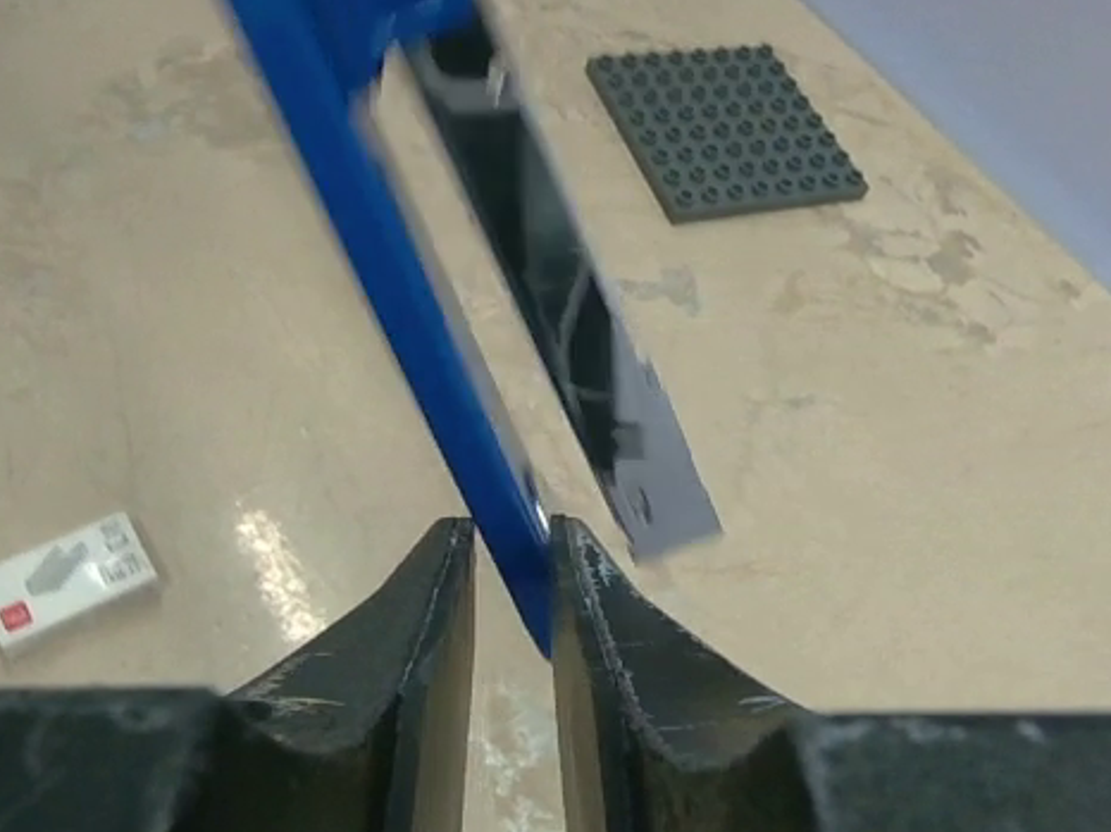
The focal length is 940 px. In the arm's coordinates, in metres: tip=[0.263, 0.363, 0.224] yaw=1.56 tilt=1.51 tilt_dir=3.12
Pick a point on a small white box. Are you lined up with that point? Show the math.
Small white box: at (84, 570)
Where the gripper would land if it went straight down: (510, 537)
Gap right in the picture ~ -0.121 m
Gap up in the picture ~ 0.077 m, after correcting for the viewing angle (in raw pixels, the point is below the landing spot)
Picture right, in the arm's axes = (cos(yaw), sin(yaw)) = (cos(1.56), sin(1.56)) = (0.011, 1.000)
Picture up, in the arm's axes = (-sin(yaw), cos(yaw)) = (-1.000, 0.011)
Move = gap right * picture right + gap up * picture up = -0.121 * (0.011, 1.000) + 0.077 * (-1.000, 0.011) = (-0.078, -0.120) m
New position = tip + move = (0.263, 0.363) + (-0.078, -0.120) = (0.185, 0.243) m
Distance to move = sqrt((-0.078)**2 + (-0.120)**2) = 0.143 m
Lined up (within 0.02 m)? 0.143 >= 0.02, so no
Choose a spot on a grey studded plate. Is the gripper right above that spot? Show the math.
Grey studded plate: at (725, 137)
Where the gripper would land if it went straight down: (510, 537)
Gap right in the picture ~ 0.151 m
Gap up in the picture ~ 0.372 m
Picture right, in the arm's axes = (cos(yaw), sin(yaw)) = (cos(1.56), sin(1.56)) = (0.011, 1.000)
Picture up, in the arm's axes = (-sin(yaw), cos(yaw)) = (-1.000, 0.011)
Move = gap right * picture right + gap up * picture up = 0.151 * (0.011, 1.000) + 0.372 * (-1.000, 0.011) = (-0.370, 0.155) m
New position = tip + move = (0.263, 0.363) + (-0.370, 0.155) = (-0.107, 0.518) m
Distance to move = sqrt((-0.370)**2 + 0.155**2) = 0.401 m
Lined up (within 0.02 m)? 0.401 >= 0.02, so no
